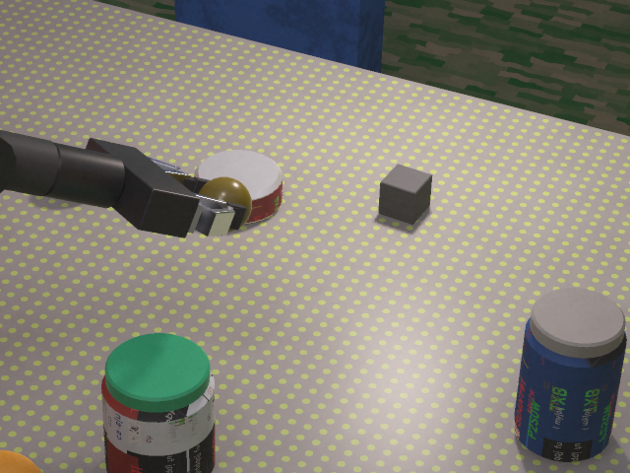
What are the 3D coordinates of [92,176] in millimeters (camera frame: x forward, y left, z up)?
(1366, 171, 46)

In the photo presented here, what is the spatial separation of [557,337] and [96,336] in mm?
420

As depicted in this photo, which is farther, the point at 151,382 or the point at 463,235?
the point at 463,235

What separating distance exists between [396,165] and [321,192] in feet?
0.300

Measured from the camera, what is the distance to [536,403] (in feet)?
4.640

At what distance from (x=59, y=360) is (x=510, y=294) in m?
0.412

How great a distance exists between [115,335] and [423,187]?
339 mm

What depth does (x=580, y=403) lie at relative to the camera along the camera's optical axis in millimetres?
1398

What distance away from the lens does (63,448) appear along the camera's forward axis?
143.9cm

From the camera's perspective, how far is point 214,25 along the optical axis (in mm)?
3505

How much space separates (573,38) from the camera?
378.9cm

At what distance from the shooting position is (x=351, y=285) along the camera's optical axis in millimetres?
1625

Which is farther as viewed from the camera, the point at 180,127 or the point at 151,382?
the point at 180,127

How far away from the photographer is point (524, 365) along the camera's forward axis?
141.6cm

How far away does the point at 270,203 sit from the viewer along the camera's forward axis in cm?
169.3

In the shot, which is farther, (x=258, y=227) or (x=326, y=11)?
(x=326, y=11)

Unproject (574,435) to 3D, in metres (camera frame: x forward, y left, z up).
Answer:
(1.418, -0.207, -0.158)
